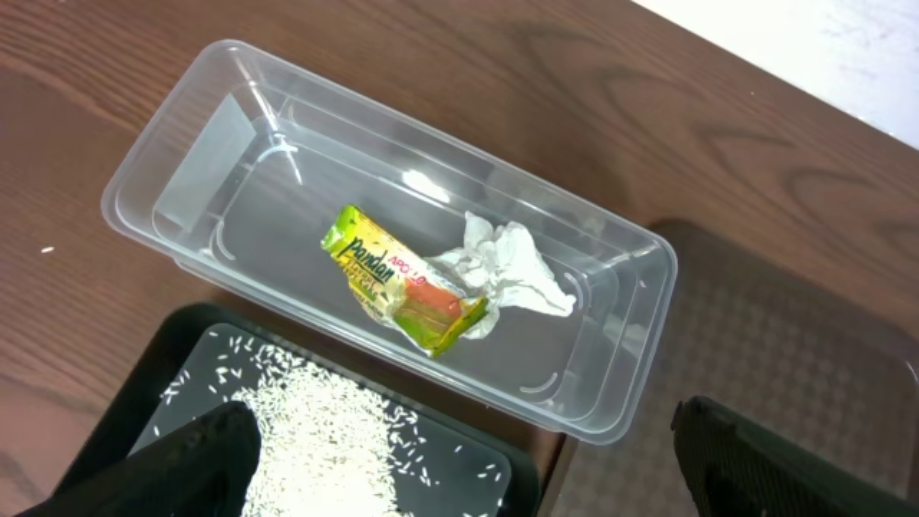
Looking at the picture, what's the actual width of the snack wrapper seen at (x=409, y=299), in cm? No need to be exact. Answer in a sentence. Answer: The estimated width of the snack wrapper seen at (x=409, y=299) is 5 cm.
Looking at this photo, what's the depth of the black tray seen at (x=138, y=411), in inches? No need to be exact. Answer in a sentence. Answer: Relative to the camera, the black tray seen at (x=138, y=411) sits at a depth of 12 in.
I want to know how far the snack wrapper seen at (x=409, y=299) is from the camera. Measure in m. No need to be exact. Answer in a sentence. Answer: The snack wrapper seen at (x=409, y=299) has a depth from the camera of 0.34 m.
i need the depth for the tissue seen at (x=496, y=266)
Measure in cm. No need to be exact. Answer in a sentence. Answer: The range from the camera to the tissue seen at (x=496, y=266) is 34 cm.
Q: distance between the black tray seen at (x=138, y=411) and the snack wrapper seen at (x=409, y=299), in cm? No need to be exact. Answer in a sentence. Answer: Going straight from the black tray seen at (x=138, y=411) to the snack wrapper seen at (x=409, y=299) covers 19 cm.
